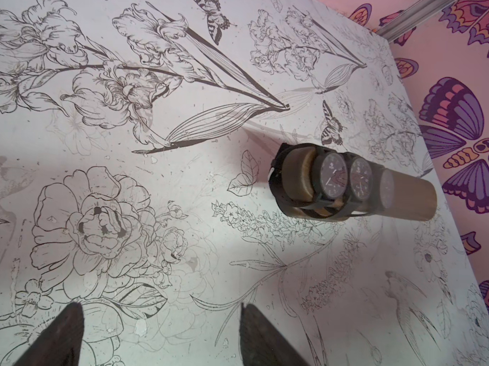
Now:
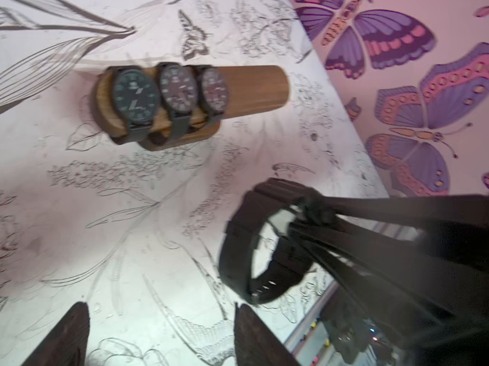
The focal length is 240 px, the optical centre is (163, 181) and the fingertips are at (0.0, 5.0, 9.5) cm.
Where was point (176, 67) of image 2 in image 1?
[359, 159]
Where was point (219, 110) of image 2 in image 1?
[385, 208]
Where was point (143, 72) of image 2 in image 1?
[338, 156]
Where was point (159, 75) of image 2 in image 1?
[350, 163]
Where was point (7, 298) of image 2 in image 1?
[167, 299]
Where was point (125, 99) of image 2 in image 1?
[325, 175]
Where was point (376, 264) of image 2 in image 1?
out of view
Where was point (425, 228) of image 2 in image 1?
out of view
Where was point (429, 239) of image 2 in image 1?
out of view
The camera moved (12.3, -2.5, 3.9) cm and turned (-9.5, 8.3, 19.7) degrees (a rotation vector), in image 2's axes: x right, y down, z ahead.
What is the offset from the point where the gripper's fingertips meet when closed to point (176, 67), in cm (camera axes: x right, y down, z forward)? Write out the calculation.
Match in image 1: (359, 159)
Lens distortion: small
Corrected for the turn = (359, 159) rotated by (9.5, -8.3, -19.7) degrees = (291, 66)
Shift in x = 291 − 176 = 115 px
Pixels from centre = 291 − 163 = 128 px
Depth = (focal length × move right − pixels from centre × move ahead) ÷ shift = (240 × 12.3 − 128 × 3.9) ÷ 115 = (2952 − 499.2) ÷ 115 = 2452.8 ÷ 115 = 21.3 cm
Right of the camera ≈ 1.2 cm
Down from the camera ≈ -9.6 cm
From the fingertips = (right, down, depth) − fingertips = (1.2, -9.6, 21.3) − (0.0, 5.0, 9.5) = (1.2, -14.6, 11.8) cm
Between the fingers? no
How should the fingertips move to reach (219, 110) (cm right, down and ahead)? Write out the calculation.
Match in image 1: (385, 208)
Lens distortion: small
Corrected for the turn = (385, 208) rotated by (9.5, -8.3, -19.7) degrees = (322, 104)
Shift in x = 322 − 219 = 103 px
Pixels from centre = 322 − 163 = 159 px
Depth = (focal length × move right − pixels from centre × move ahead) ÷ shift = (240 × 12.3 − 159 × 3.9) ÷ 103 = (2952 − 620.1) ÷ 103 = 2331.9 ÷ 103 = 22.6 cm
Right of the camera ≈ 5.3 cm
Down from the camera ≈ -6.3 cm
From the fingertips = (right, down, depth) − fingertips = (5.3, -6.3, 22.6) − (0.0, 5.0, 9.5) = (5.3, -11.3, 13.1) cm
Between the fingers? no
